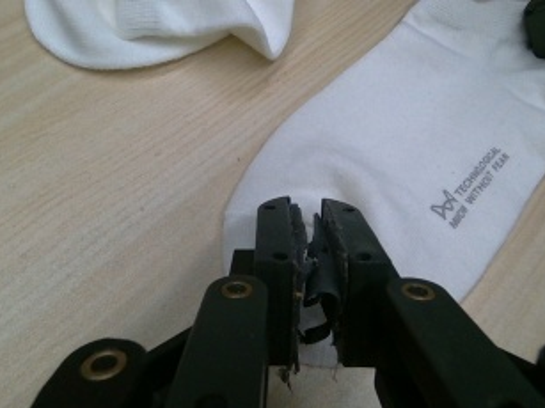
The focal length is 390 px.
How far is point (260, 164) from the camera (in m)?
0.126
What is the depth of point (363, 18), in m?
0.166
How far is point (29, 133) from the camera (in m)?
0.117
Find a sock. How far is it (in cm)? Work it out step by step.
Pixel: (428, 139)
Endpoints: (326, 91), (502, 240)
Apparent size = sqrt((502 - 326)**2 + (240 - 91)**2) = 231 px
Actual size ~ 8.1 cm
Distance = focal length * actual size / apparent size = 390 * 8.1 / 231 = 13.7 cm
